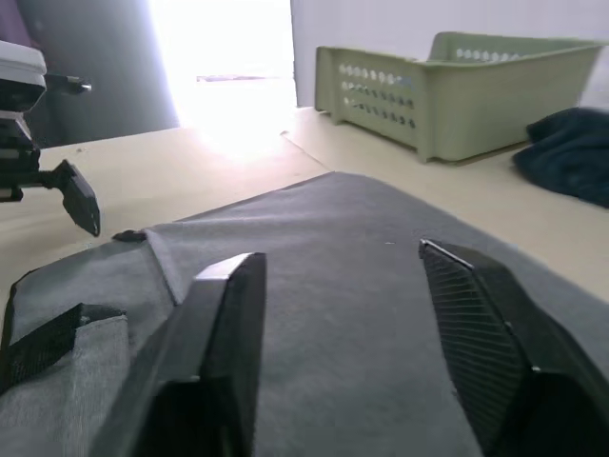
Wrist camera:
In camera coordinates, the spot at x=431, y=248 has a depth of 94 mm.
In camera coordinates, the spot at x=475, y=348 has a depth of 70 mm.
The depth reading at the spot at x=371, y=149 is 500 mm.
